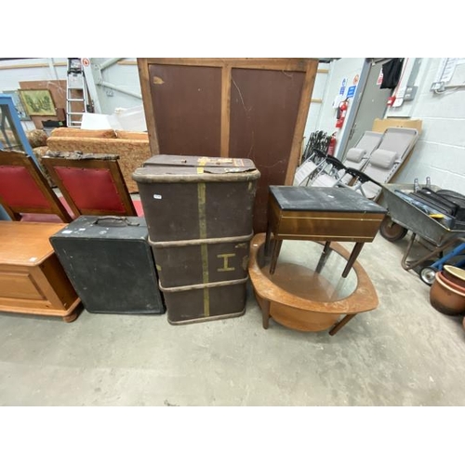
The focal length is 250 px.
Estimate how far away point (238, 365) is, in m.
1.323
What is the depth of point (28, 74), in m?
5.722
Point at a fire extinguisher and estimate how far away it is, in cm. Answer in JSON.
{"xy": [341, 113], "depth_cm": 393.4}
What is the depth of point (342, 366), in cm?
134.1
